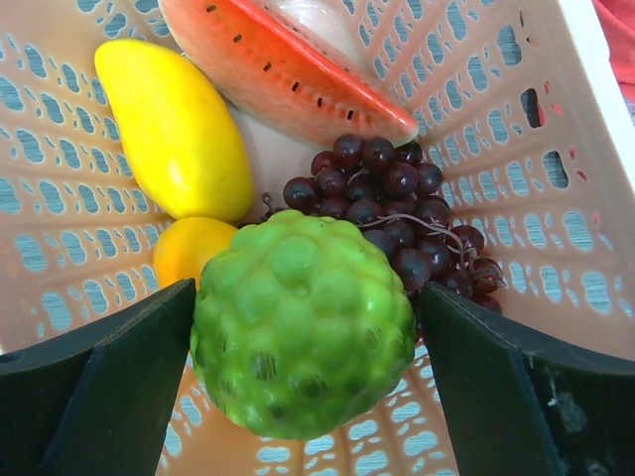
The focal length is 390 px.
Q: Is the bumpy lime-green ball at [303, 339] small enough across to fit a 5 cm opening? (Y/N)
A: N
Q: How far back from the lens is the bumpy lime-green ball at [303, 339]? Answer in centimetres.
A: 10.5
